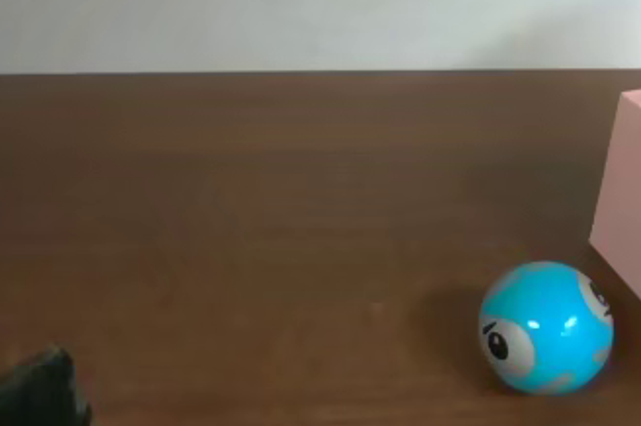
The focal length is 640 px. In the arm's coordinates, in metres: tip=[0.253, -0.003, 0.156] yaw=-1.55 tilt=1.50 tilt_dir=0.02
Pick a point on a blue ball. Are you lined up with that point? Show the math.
Blue ball: at (548, 323)
Where the gripper would land if lowered vertically: below the image
Error right in the image ≈ 0.067 m
Error up in the image ≈ 0.130 m
Image right, in the arm's axes = (cos(yaw), sin(yaw)) = (cos(-1.55), sin(-1.55)) = (0.021, -1.000)
Image up, in the arm's axes = (-sin(yaw), cos(yaw)) = (1.000, 0.021)
Move = error right · image right + error up · image up = 0.067 · (0.021, -1.000) + 0.130 · (1.000, 0.021) = (0.131, -0.064) m
Target = tip + move = (0.253, -0.003) + (0.131, -0.064) = (0.384, -0.067) m
Length of the move = √(0.131² + (-0.064)²) = 0.146 m
Lined up (within 0.02 m)? 0.146 ≥ 0.02, so no
